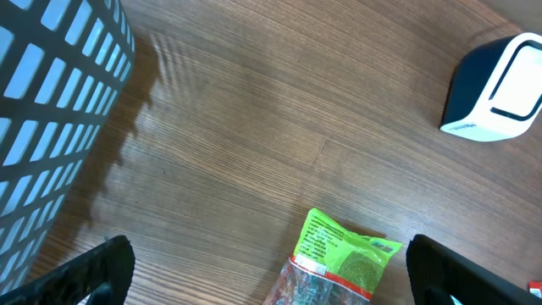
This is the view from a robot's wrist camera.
end effector centering move for the packet at pixel (332, 270) - right 0.075 meters; down 0.205 meters
the packet at pixel (332, 270) depth value - 0.337 meters
